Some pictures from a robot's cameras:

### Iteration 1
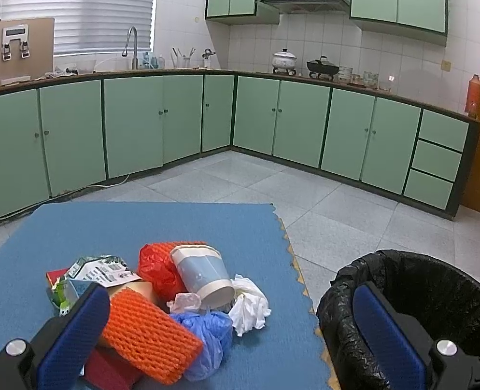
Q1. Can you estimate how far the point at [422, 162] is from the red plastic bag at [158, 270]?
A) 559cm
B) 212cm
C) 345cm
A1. B

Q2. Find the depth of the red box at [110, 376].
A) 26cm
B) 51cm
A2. A


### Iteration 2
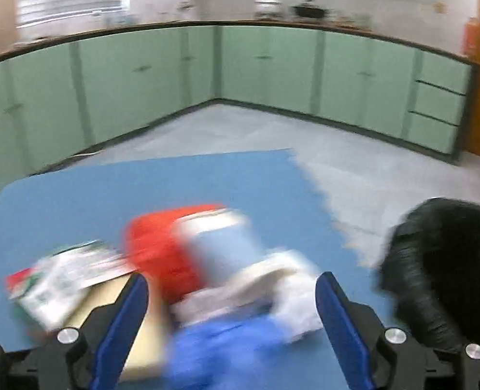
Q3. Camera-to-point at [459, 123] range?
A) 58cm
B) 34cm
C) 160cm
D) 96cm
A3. C

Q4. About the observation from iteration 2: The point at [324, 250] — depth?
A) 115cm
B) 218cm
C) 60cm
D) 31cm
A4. D

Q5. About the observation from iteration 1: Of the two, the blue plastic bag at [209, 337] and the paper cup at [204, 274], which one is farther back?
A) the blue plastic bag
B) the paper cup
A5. B


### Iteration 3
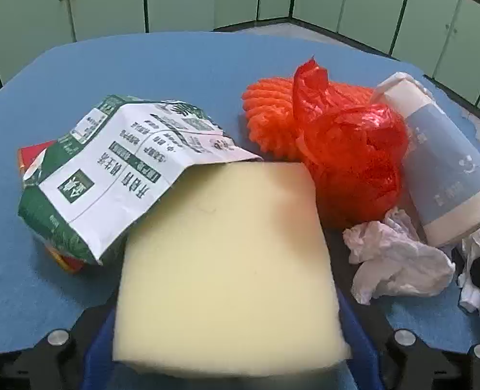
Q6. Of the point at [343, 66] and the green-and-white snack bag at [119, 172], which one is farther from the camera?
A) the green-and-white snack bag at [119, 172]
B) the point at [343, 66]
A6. B

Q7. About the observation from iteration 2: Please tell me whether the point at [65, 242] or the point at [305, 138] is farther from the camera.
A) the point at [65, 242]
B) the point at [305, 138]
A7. B

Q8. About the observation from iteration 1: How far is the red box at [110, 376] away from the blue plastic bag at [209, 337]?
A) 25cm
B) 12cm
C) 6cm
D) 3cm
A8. B

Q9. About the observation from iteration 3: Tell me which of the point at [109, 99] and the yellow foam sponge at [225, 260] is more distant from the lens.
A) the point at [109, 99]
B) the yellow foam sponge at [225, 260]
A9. A

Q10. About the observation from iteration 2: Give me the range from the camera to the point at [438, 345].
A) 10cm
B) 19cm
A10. B

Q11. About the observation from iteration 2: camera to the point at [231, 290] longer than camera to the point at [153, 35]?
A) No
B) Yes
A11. A

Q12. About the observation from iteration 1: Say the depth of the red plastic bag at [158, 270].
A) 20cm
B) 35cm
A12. B

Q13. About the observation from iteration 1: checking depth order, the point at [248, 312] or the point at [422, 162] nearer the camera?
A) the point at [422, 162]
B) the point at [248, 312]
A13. B

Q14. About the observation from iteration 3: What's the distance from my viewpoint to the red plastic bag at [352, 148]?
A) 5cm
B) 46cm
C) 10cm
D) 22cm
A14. C

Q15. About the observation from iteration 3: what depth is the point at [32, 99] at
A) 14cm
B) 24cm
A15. B

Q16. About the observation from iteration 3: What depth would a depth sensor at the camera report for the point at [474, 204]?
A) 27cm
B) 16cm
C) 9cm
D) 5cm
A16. C

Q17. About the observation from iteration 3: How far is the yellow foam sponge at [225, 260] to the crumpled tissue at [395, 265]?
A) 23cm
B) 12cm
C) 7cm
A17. C

